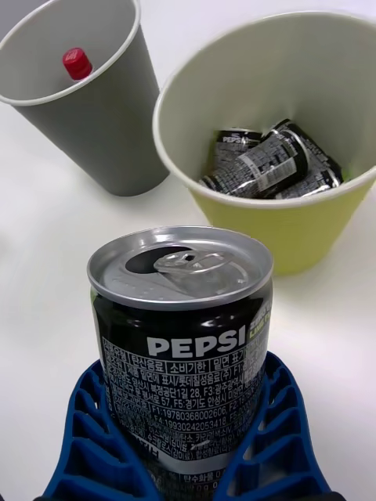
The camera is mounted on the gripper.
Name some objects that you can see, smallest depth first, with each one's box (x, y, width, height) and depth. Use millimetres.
yellow bucket: [153, 13, 223, 261]; 304 mm
red bottle cap: [63, 48, 29, 33]; 368 mm

